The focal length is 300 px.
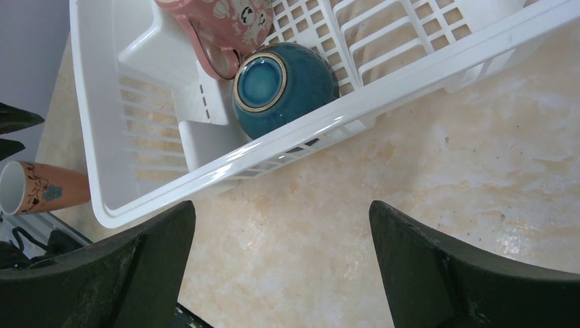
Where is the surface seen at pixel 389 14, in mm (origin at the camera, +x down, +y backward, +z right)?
(-160, -311, 105)

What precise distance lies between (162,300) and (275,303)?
10.46 inches

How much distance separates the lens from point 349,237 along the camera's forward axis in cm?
31.8

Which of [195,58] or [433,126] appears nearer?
[433,126]

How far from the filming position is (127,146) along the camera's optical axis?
0.317 metres

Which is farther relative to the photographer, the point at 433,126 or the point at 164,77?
the point at 164,77

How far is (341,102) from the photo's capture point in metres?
0.184

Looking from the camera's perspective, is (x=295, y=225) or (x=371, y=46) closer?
(x=371, y=46)

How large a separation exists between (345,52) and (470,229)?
0.720 ft

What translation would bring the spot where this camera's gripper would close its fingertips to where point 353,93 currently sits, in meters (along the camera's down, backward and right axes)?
(-0.065, -0.032, 0.042)

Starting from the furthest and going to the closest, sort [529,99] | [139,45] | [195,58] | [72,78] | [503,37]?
[72,78] > [195,58] > [139,45] > [529,99] > [503,37]

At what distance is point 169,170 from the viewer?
355 millimetres

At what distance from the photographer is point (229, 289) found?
377 millimetres

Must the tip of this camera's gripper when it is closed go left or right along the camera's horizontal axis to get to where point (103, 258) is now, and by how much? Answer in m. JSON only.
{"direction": "left", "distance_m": 0.045}

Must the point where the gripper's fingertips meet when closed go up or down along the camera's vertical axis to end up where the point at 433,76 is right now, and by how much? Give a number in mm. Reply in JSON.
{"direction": "up", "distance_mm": 69}

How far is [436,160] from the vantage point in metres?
0.288

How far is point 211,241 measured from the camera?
396mm

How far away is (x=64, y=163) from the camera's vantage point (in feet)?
1.845

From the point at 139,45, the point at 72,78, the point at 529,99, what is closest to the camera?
the point at 529,99

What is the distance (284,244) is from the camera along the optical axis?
35.0 cm

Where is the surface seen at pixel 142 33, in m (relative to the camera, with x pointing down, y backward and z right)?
(-0.158, -0.349, -0.176)

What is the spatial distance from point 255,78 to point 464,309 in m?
0.265

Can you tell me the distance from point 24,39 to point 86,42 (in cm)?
43.4

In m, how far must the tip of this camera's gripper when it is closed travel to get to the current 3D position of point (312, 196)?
0.194

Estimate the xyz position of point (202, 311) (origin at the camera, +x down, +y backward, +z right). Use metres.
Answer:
(0.195, -0.392, -0.117)

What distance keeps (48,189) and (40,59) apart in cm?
35.7

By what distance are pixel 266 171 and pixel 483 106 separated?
8.99 inches
